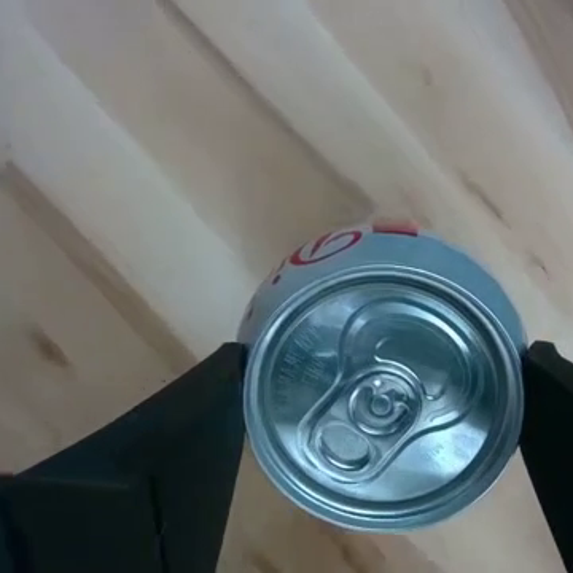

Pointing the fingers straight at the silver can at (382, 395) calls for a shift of 0.002 meters to the left and 0.001 meters down.
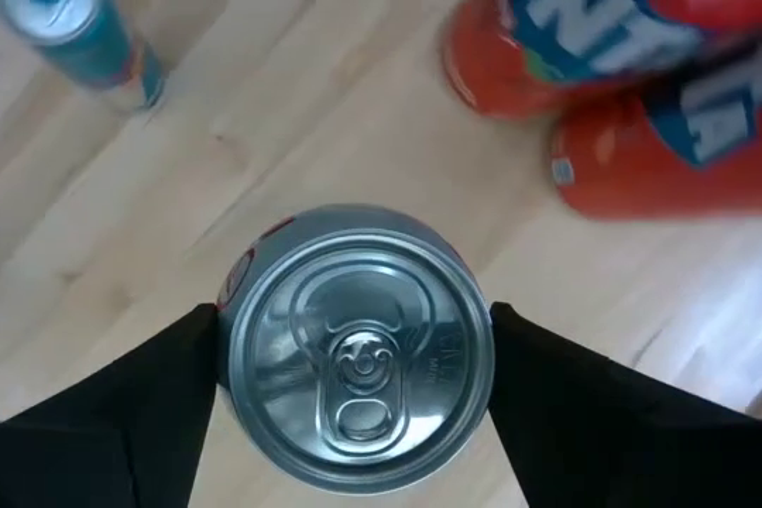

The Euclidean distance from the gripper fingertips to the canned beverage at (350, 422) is 0.024 meters.
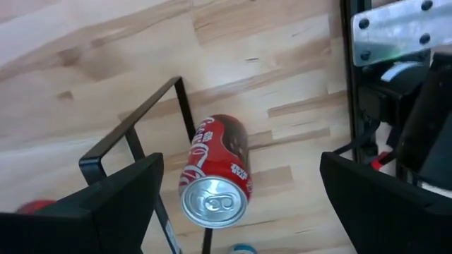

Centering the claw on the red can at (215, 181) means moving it 0.019 meters to the left and 0.048 meters down.
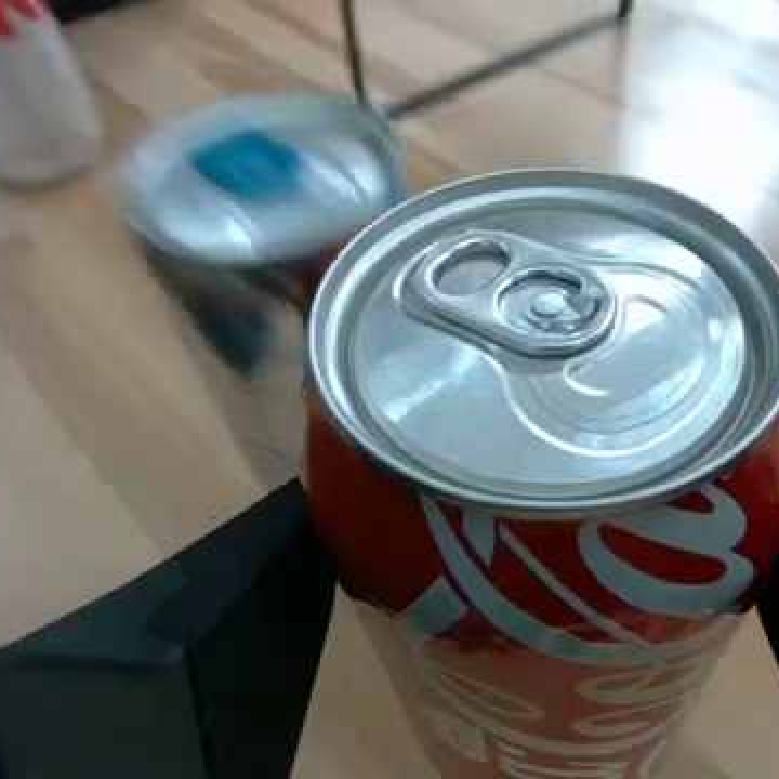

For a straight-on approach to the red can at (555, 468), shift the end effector 0.004 meters to the left and 0.023 meters up.
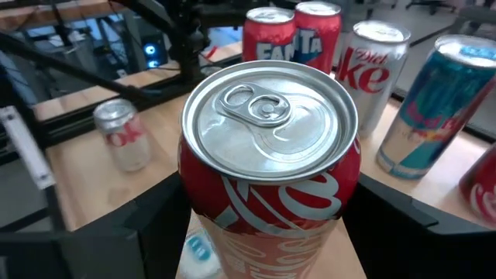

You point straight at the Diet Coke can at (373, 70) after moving 0.114 meters to the right and 0.032 meters up.
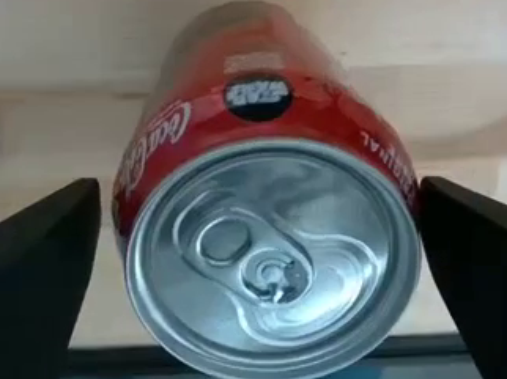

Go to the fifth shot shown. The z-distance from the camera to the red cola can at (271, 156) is 0.074 meters.
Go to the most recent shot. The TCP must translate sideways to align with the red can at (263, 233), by 0.003 meters to the left.
